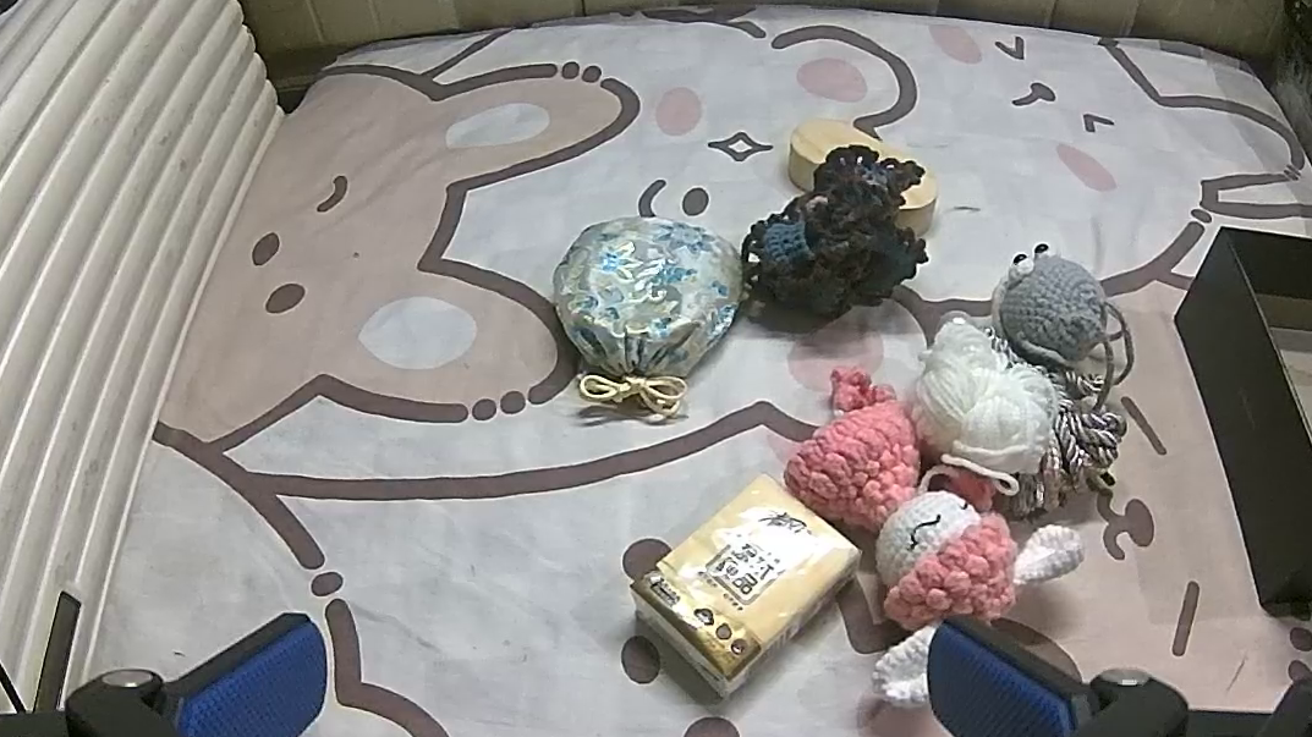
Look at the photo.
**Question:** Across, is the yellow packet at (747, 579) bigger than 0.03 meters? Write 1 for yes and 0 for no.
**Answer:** 1

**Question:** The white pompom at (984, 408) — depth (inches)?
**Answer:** 13.3 inches

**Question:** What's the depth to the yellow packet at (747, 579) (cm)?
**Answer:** 33.7 centimeters

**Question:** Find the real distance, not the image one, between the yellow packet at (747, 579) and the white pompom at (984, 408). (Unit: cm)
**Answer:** 11.5 centimeters

